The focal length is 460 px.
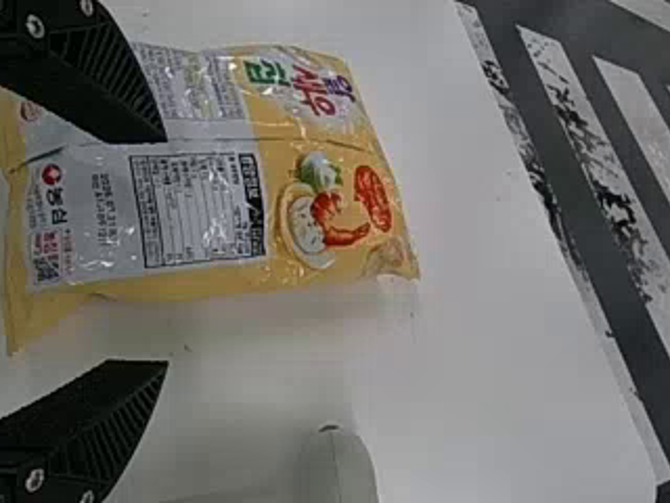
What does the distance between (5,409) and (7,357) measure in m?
0.024

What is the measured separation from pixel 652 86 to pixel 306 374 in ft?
12.939

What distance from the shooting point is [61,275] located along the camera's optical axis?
200 mm

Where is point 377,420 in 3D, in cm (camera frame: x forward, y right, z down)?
(28.9, 2.7, 10.7)

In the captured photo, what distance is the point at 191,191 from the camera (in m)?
0.224

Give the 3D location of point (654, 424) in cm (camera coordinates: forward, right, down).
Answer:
(165.4, 115.2, 62.5)

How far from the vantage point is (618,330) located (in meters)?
1.790

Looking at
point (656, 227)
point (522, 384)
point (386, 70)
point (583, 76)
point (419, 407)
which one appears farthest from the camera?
point (583, 76)

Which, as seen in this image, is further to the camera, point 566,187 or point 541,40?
point 541,40

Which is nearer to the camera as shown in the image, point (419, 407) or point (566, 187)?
point (419, 407)

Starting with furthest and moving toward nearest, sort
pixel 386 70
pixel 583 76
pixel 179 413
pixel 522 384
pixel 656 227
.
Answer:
pixel 583 76
pixel 656 227
pixel 386 70
pixel 522 384
pixel 179 413

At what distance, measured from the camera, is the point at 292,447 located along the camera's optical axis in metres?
0.257

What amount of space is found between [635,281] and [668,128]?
1671 mm

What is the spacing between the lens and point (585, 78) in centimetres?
271.0

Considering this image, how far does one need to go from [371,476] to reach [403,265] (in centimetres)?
13.1

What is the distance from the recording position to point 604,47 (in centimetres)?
311.3

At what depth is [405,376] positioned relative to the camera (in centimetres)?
31.3

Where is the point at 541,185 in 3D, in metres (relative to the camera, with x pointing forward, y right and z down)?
(1.961, 0.883, -0.283)

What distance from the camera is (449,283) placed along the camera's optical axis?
14.55 inches

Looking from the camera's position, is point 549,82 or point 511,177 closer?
point 511,177

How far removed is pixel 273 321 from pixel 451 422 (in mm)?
143

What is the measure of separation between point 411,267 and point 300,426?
125 millimetres

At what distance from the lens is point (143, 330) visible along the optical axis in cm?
24.5
